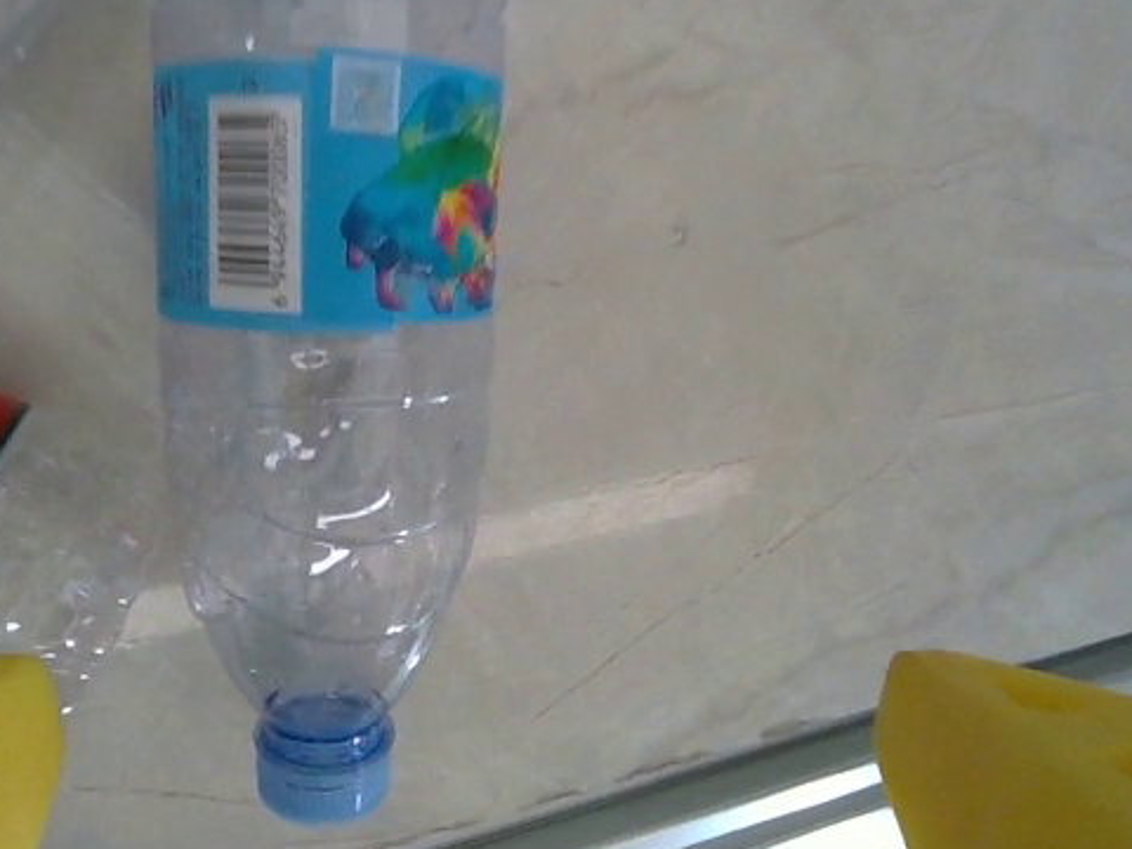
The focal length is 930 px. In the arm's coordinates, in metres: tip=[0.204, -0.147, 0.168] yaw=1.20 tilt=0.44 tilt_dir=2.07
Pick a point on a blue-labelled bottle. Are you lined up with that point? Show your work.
Blue-labelled bottle: pixel (328, 376)
Spot straight below the gripper: (331, 487)
Offset right in the image ≈ -0.001 m
Offset up in the image ≈ 0.021 m
Image right, in the arm's axes = (cos(yaw), sin(yaw)) = (cos(1.20), sin(1.20)) = (0.362, 0.932)
Image up, in the arm's axes = (-sin(yaw), cos(yaw)) = (-0.932, 0.362)
Move = offset right · image right + offset up · image up = -0.001 · (0.362, 0.932) + 0.021 · (-0.932, 0.362) = (-0.020, 0.007) m
New position = tip + move = (0.204, -0.147) + (-0.020, 0.007) = (0.184, -0.140) m
Length of the move = √((-0.020)² + 0.007²) = 0.021 m
Lined up (within 0.02 m)? 0.021 ≥ 0.02, so no
